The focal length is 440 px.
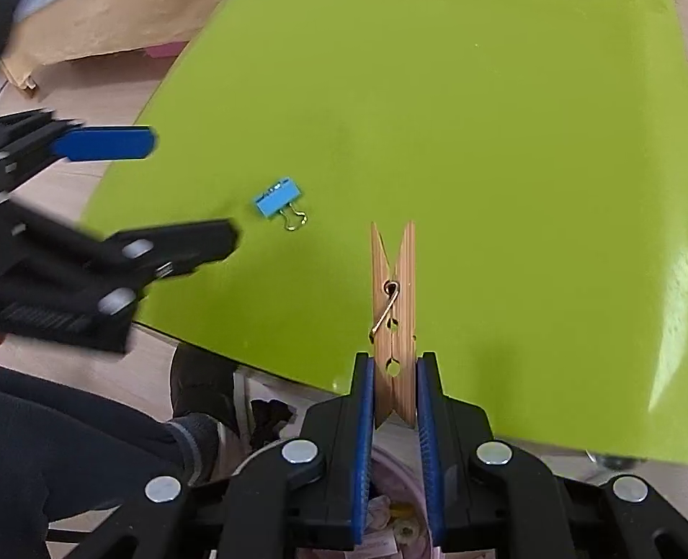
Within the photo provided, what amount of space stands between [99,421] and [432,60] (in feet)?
1.347

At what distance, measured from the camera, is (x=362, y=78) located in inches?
11.30

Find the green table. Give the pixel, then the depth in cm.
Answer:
(464, 81), 26.4 cm

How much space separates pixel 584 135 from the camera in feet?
0.745

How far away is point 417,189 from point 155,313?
174 mm

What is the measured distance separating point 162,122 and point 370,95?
0.177 metres

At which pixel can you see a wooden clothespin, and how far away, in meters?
(393, 297), 0.122 meters

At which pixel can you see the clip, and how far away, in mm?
(280, 201), 254 mm

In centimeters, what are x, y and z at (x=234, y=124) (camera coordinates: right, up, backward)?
(-8.1, 11.1, -30.1)

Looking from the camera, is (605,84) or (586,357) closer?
(586,357)

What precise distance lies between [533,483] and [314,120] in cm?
26.4

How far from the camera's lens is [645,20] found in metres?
0.253

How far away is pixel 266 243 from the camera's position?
0.831 ft

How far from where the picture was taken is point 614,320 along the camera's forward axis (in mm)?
186

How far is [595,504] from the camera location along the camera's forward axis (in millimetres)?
62

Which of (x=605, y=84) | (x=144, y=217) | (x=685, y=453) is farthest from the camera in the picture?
(x=144, y=217)

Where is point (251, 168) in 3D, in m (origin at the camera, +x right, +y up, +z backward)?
(-0.061, 0.072, -0.279)

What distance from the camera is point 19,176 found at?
0.517 ft

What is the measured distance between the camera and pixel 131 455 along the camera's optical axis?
0.366 metres
